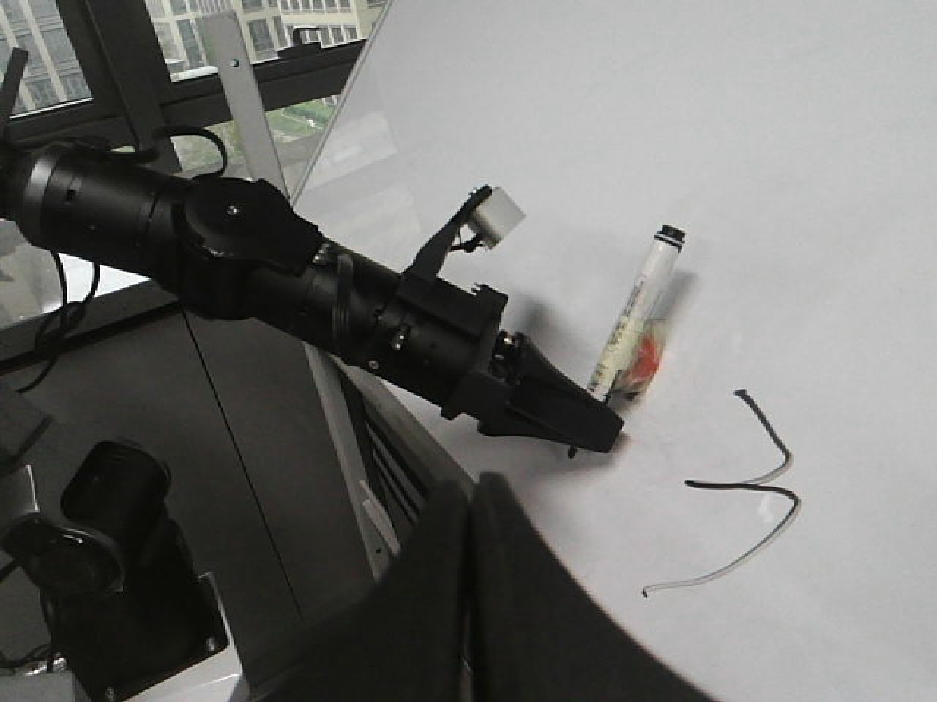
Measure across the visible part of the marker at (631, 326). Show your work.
Actual size ≈ 10.0 cm
Edge pixels: (599, 400), (675, 229)
Size in pixels = √((675 - 599)² + (400 - 229)²) = 187 px
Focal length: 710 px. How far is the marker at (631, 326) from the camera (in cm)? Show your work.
Distance from the camera = focal length × actual size / size in pixels = 710 × 10.0 / 187 = 38.0 cm
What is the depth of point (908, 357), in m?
0.300
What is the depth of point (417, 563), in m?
0.085
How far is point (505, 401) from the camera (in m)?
0.356
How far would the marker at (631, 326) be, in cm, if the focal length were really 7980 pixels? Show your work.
Distance from the camera = focal length × actual size / size in pixels = 7980 × 10.0 / 187 = 426.7 cm
